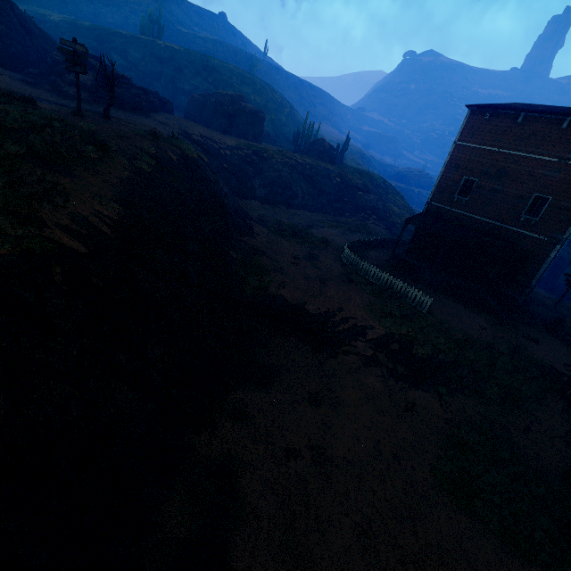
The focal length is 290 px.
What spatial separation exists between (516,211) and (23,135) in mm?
24441

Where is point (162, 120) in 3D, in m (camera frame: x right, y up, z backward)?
(-11.92, 16.00, -27.75)

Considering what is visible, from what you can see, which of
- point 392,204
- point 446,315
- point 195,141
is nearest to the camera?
point 446,315

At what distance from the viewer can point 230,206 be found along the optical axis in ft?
63.5

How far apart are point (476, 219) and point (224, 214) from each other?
16496mm

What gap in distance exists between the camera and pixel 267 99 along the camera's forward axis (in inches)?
2370

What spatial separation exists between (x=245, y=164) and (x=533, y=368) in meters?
30.1

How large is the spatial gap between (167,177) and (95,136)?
3.27m

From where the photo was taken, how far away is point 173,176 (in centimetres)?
1495

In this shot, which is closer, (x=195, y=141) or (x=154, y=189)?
(x=154, y=189)

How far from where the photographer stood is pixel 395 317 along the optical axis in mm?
14953

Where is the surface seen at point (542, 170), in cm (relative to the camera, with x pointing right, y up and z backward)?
(1470, 657, -1636)

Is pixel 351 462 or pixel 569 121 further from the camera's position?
pixel 569 121

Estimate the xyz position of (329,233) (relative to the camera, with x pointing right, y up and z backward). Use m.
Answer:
(4.29, 5.07, -27.75)

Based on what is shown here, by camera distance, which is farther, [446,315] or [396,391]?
[446,315]

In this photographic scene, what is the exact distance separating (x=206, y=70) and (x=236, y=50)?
86.7 feet

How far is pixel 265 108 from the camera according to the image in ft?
194

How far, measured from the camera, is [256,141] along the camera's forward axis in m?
41.6

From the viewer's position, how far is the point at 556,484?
1040 cm

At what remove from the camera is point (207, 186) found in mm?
17688

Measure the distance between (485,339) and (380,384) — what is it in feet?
24.7

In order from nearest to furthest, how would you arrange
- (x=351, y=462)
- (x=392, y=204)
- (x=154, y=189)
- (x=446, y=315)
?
(x=351, y=462) < (x=154, y=189) < (x=446, y=315) < (x=392, y=204)

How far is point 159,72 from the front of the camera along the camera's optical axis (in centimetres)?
5228
